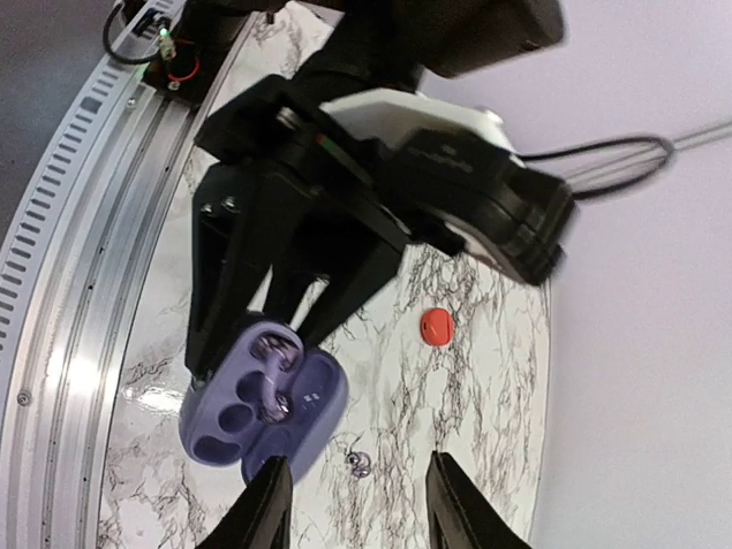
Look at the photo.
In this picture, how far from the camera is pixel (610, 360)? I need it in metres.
It's roughly 0.644 m from the lens.

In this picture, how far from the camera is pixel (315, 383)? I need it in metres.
It's roughly 0.139 m from the lens.

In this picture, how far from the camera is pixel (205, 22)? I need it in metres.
It's roughly 0.309 m from the lens.

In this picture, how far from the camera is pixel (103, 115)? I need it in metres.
It's roughly 0.285 m from the lens.

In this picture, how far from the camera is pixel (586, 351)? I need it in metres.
It's roughly 0.691 m from the lens.

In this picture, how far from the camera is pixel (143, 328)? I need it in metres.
It's roughly 0.287 m from the lens.

